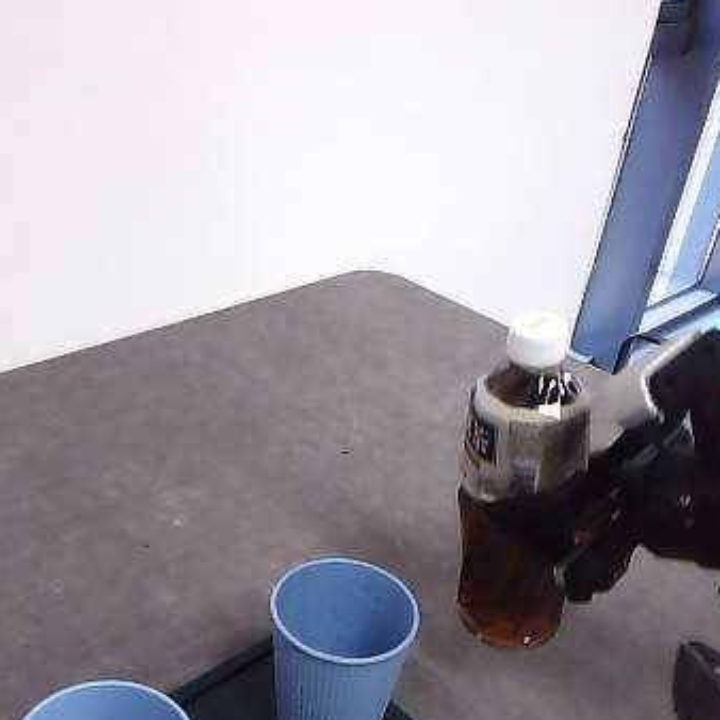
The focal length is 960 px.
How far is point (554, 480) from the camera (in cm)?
54.3
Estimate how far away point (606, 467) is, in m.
0.525
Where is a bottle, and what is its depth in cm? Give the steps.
Location: (527, 442)
Endpoints: (463, 473), (560, 483)
Apparent size = √((560 - 463)² + (483 - 473)²) = 98 px
Physical size ≈ 5.8 cm
Depth = focal length × physical size / apparent size = 960 × 5.8 / 98 = 56.8 cm
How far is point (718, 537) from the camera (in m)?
0.486
